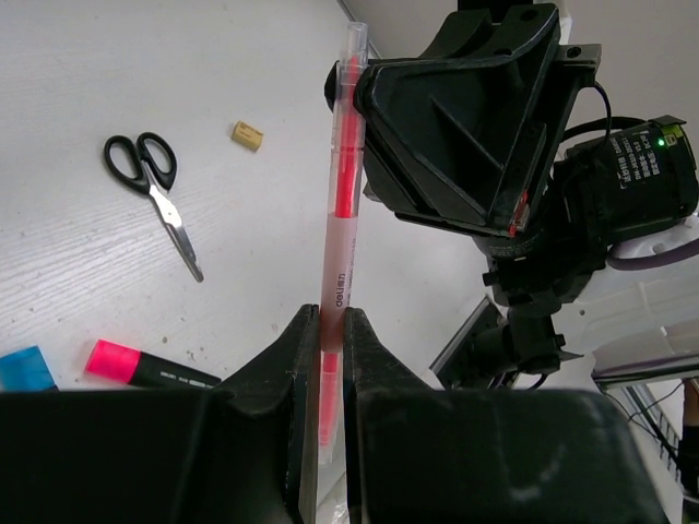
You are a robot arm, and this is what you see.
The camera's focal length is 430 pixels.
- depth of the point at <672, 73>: 58 centimeters
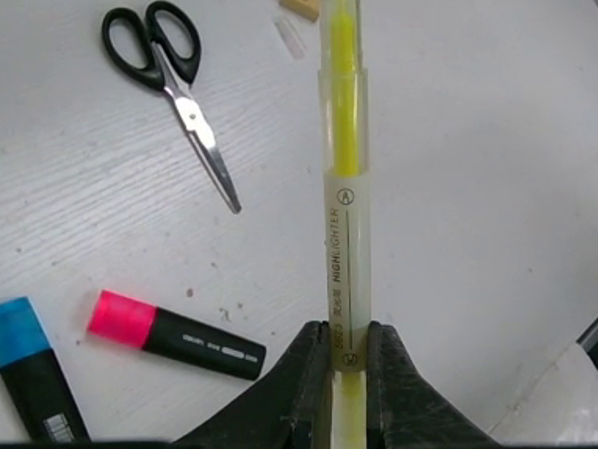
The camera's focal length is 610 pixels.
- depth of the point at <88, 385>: 36 centimeters
